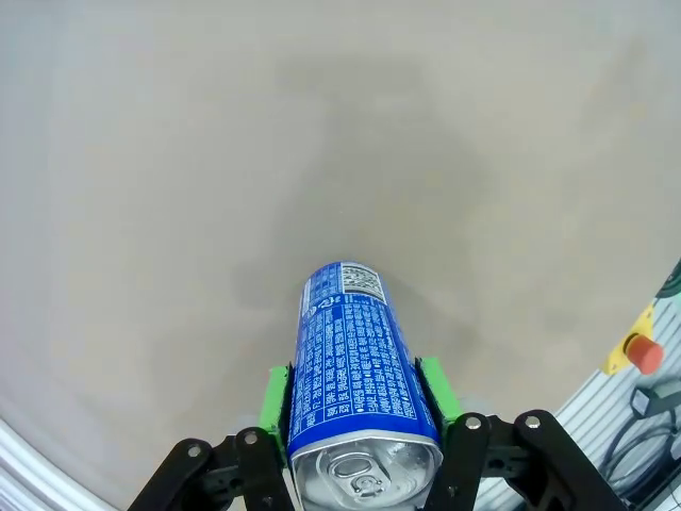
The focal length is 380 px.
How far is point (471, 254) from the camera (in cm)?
23.4
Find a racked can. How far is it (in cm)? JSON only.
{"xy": [363, 433], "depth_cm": 9.4}
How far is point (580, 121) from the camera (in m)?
0.21
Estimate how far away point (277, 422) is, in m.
0.11
